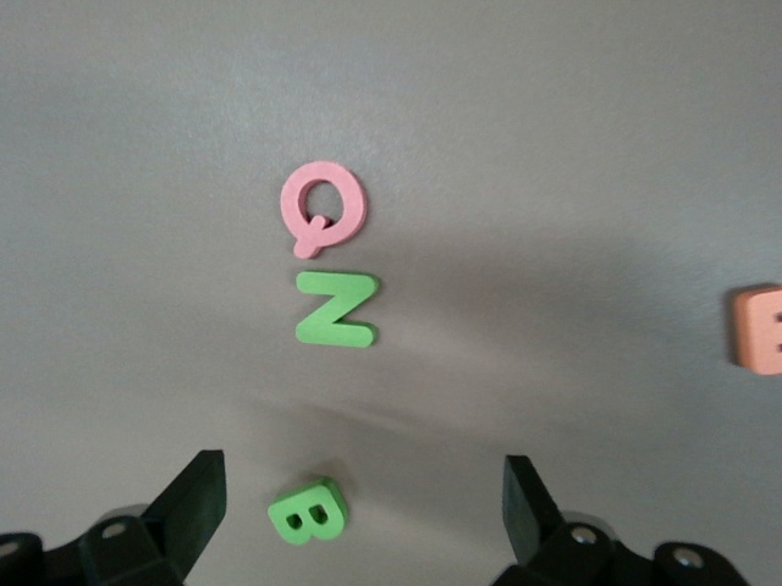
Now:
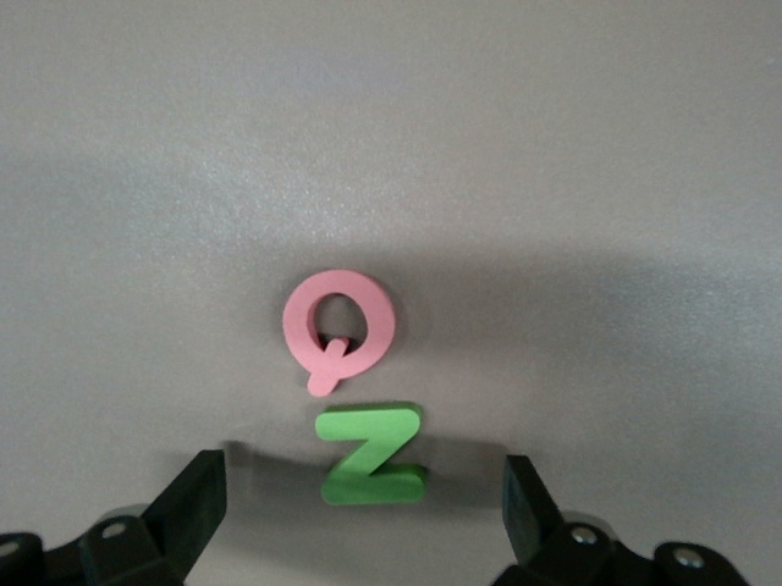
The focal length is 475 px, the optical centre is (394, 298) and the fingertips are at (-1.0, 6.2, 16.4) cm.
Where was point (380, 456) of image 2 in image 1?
[343, 308]
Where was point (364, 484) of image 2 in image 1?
[328, 327]
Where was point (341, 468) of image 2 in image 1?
[312, 315]
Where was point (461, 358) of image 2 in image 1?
[416, 245]
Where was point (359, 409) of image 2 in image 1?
[331, 272]
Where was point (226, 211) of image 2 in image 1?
[247, 108]
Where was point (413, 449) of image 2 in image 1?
[368, 310]
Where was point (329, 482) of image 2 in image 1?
[301, 325]
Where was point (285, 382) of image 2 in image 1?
[277, 248]
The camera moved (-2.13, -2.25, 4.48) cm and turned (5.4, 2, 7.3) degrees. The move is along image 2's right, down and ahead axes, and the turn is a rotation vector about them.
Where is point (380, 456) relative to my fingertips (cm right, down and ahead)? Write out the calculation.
Match in image 1: (343, 308)
Lens distortion: small
Without the rotation = (343, 308) rotated by (-5.4, -2, -7.3) degrees = (330, 361)
Shift in y = 361 - 456 = -95 px
Pixels from centre = 361 - 298 = 63 px
Depth = (focal length * move down - pixels from centre * move ahead) / shift = (475 * (-2.25) - 63 * 4.48) / (-95) = (-1068.75 - 282.24) / (-95) = -1350.99 / (-95) = 14.2 cm
Right of the camera = (x - centre x) * depth / focal length = (380 - 394) * 14.2 / 475 = -0.4 cm
Down from the camera = (y - centre y) * depth / focal length = (456 - 298) * 14.2 / 475 = 4.7 cm
From the fingertips = (right, down, depth) - fingertips = (-0.4, 4.7, 14.2) - (-1.0, 6.2, 16.4) = (0.6, -1.5, -2.2) cm
Between the fingers? maybe
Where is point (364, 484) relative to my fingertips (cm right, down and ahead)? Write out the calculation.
Match in image 1: (328, 327)
Lens distortion: small
Without the rotation = (328, 327) rotated by (-5.4, -2, -7.3) degrees = (317, 382)
Shift in y = 382 - 484 = -102 px
Pixels from centre = 382 - 298 = 84 px
Depth = (focal length * move down - pixels from centre * move ahead) / shift = (475 * (-2.25) - 84 * 4.48) / (-102) = (-1068.75 - 376.32) / (-102) = -1445.07 / (-102) = 14.2 cm
Right of the camera = (x - centre x) * depth / focal length = (364 - 394) * 14.2 / 475 = -0.9 cm
Down from the camera = (y - centre y) * depth / focal length = (484 - 298) * 14.2 / 475 = 5.6 cm
From the fingertips = (right, down, depth) - fingertips = (-0.9, 5.6, 14.2) - (-1.0, 6.2, 16.4) = (0.1, -0.6, -2.2) cm
Between the fingers? yes
